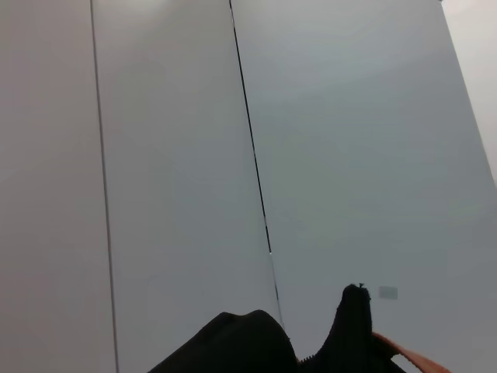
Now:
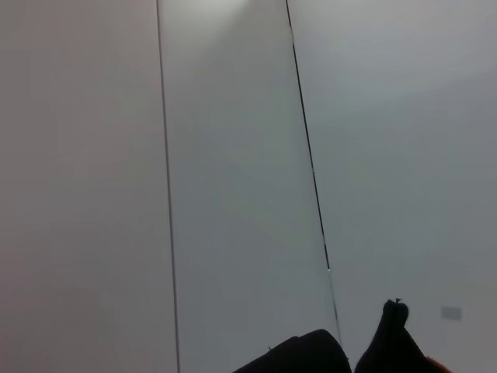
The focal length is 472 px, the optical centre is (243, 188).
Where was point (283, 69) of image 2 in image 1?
[224, 57]
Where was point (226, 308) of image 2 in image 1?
[168, 303]
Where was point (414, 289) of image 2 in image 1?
[353, 275]
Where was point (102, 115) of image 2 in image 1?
[29, 102]
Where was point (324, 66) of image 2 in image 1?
[266, 55]
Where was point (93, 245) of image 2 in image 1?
[21, 243]
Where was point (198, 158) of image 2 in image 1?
[137, 148]
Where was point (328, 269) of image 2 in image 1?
[271, 258]
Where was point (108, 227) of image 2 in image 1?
[38, 223]
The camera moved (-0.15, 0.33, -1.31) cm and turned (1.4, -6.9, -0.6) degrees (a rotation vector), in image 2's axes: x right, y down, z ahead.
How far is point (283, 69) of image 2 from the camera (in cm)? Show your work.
In image 1: (224, 57)
Lens distortion: small
Without the rotation = (224, 57) rotated by (-1.4, 6.9, 0.6) degrees = (282, 69)
Parallax in x = 282 - 283 = -1 px, too small to triangulate
Estimated depth ≈ 98.5 cm
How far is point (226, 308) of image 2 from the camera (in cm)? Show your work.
In image 1: (168, 303)
Lens distortion: small
Without the rotation = (168, 303) rotated by (-1.4, 6.9, 0.6) degrees = (224, 313)
Parallax in y = 313 - 308 = 5 px, too small to triangulate
Estimated depth ≈ 62.2 cm
